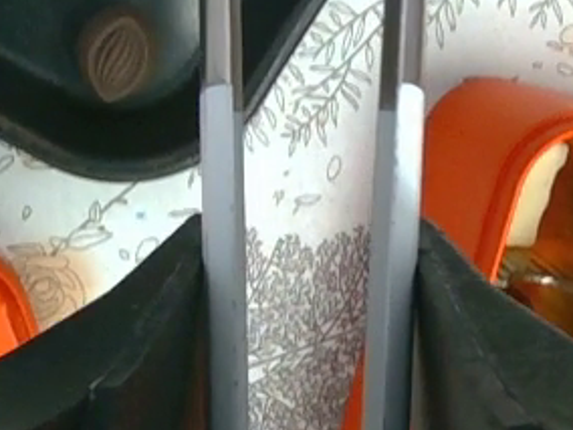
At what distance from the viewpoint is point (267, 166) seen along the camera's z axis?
257 millimetres

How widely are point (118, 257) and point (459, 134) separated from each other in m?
0.104

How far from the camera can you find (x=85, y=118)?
232 millimetres

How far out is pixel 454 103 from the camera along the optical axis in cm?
25.4

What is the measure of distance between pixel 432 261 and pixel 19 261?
0.532ft

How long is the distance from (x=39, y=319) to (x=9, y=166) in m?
0.047

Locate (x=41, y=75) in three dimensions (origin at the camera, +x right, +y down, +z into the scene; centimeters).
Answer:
(-6.5, -3.8, 23.2)

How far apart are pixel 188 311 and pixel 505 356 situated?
40 mm

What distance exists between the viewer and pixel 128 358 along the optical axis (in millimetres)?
88

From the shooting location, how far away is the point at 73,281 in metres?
0.256

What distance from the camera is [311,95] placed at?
0.253 meters

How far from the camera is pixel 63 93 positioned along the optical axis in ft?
0.767

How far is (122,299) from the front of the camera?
107 mm

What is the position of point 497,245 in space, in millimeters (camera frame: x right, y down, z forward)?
(52, 7, 215)

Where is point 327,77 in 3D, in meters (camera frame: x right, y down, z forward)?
(0.012, -0.041, 0.252)

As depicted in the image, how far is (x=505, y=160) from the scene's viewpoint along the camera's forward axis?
21.5cm
